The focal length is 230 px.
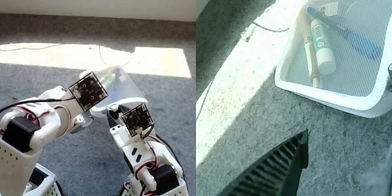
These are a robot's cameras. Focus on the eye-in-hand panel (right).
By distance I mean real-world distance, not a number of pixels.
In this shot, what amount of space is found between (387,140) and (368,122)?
2.9 cm

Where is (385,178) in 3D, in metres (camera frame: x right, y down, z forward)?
(0.102, 0.091, 0.256)

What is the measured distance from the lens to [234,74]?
391 millimetres

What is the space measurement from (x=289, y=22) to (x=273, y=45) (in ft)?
0.14

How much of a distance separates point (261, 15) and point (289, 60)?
0.10 metres

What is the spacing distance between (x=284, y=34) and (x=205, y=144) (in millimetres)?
213

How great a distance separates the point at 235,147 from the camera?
1.180 feet

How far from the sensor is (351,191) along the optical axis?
0.886ft

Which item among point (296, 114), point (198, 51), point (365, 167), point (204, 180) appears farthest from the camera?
point (198, 51)

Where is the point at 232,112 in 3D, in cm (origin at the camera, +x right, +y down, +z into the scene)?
(-9.5, 2.2, 37.6)

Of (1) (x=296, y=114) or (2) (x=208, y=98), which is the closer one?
(1) (x=296, y=114)

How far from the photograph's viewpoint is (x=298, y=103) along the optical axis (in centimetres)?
32.7

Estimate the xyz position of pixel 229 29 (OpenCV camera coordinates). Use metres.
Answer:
(-0.111, -0.118, 0.417)

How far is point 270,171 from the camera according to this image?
0.328 feet

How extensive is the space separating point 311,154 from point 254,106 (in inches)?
4.60

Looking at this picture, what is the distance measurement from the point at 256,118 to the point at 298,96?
0.07 metres

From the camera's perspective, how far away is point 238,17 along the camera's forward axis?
413 millimetres

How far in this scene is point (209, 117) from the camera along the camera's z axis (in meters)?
0.40

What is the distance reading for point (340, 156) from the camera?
28.5cm

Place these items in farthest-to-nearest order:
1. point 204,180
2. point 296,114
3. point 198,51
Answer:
1. point 198,51
2. point 204,180
3. point 296,114

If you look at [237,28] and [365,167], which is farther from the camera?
[237,28]

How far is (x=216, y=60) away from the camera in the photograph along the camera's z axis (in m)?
0.42
